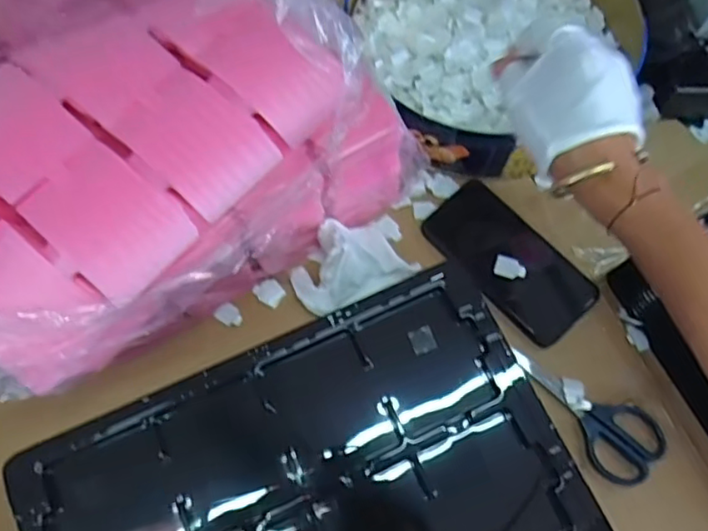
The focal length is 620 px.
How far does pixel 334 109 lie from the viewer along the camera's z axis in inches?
17.51

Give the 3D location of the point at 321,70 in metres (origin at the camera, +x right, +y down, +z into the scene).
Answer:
(-0.024, -0.143, 0.451)

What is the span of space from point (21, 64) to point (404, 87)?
1.144ft

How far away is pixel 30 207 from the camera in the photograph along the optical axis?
414 mm

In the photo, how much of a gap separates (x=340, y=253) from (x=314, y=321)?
2.74 inches

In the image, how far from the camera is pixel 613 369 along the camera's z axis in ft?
1.847

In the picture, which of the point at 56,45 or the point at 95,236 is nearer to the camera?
the point at 95,236

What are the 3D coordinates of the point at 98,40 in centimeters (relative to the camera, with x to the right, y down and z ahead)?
(-18.9, -16.6, 45.4)

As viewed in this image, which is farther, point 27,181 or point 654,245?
point 27,181

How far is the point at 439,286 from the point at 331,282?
114 millimetres

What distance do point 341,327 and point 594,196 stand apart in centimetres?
20.6

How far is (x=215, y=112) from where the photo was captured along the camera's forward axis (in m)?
0.440

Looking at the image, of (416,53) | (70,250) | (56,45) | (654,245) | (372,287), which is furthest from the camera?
(416,53)

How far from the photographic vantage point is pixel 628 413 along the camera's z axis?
54.8 centimetres

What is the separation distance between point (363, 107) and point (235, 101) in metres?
0.104

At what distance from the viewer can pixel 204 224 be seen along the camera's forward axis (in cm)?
42.0

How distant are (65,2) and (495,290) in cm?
51.0

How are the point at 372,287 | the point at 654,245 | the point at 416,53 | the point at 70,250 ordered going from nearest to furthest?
the point at 654,245 < the point at 70,250 < the point at 372,287 < the point at 416,53

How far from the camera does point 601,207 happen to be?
389 mm

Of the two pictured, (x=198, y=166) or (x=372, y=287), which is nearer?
(x=198, y=166)

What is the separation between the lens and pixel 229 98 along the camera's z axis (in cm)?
44.5

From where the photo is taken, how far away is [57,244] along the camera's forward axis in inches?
15.94

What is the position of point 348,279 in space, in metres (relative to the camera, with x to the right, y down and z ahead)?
(-0.005, 0.013, 0.577)
